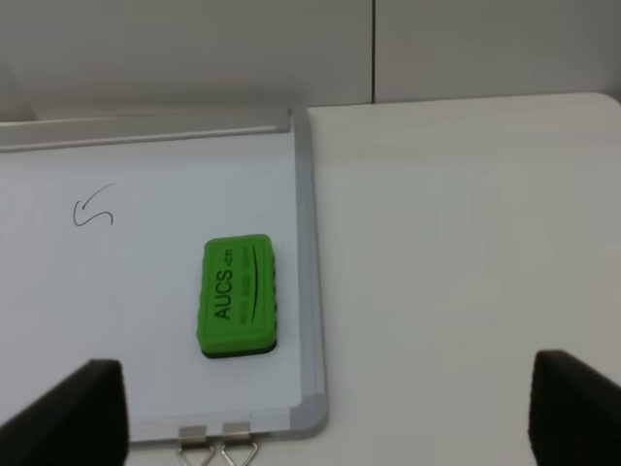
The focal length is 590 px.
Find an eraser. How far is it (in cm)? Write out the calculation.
Location: (239, 295)
Edges: (200, 296), (276, 296)
Size in pixels = 276 - 200 = 76 px
Physical size ≈ 5.9 cm
Distance = focal length · physical size / size in pixels = 590 · 5.9 / 76 = 45.8 cm
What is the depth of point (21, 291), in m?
0.50
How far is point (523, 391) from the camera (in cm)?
41.8
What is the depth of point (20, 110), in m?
0.69
